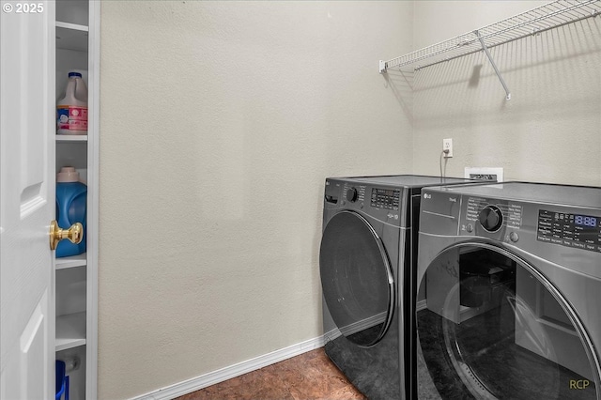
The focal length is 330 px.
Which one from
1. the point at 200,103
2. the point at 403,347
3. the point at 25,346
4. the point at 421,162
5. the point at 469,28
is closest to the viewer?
the point at 25,346

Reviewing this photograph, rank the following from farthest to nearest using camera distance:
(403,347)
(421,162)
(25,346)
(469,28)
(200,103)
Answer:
(421,162) > (469,28) > (200,103) > (403,347) > (25,346)

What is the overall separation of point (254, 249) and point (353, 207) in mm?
568

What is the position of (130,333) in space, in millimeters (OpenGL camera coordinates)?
(-761, -597, -1488)

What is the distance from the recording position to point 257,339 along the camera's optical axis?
1.80m

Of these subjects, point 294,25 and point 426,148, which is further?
point 426,148

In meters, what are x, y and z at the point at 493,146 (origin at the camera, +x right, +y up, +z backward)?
(1.04, 0.29, -1.80)

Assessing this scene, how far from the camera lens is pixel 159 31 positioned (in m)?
1.48

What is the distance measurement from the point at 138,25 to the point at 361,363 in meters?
1.82

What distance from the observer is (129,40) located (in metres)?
1.42

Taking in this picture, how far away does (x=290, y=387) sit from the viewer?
1.66 m

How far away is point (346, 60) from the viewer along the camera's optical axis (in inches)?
78.8

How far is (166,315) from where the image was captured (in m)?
1.56

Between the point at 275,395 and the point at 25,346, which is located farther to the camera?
the point at 275,395

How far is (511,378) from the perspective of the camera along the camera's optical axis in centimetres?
102

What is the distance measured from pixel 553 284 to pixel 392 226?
0.58m

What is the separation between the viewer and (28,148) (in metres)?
0.60

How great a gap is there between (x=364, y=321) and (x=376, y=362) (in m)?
0.18

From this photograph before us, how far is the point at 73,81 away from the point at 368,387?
1.84 metres

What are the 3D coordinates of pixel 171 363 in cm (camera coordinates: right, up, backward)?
(-61, -78, -159)

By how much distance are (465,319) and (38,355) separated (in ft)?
3.86

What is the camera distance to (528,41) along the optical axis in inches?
63.8

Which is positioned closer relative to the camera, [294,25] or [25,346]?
[25,346]
